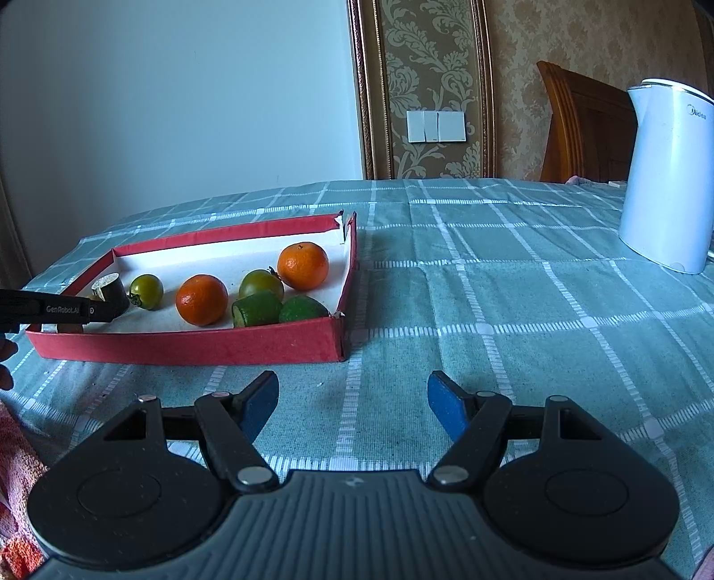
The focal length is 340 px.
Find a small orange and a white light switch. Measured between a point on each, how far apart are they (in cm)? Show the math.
Small orange: pixel (303, 264), depth: about 27.0 cm
White light switch: pixel (452, 123), depth: about 81.0 cm
Offset across the image: about 55.3 cm
Depth offset = 81.0 - 27.0 = 54.0 cm
Distance = sqrt(offset across the image^2 + depth offset^2) = sqrt(55.3^2 + 54.0^2) = 77.3 cm
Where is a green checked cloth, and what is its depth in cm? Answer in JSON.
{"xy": [509, 287], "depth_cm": 26.6}
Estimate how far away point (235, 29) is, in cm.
64.3
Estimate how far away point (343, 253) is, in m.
0.338
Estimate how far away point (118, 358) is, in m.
0.211
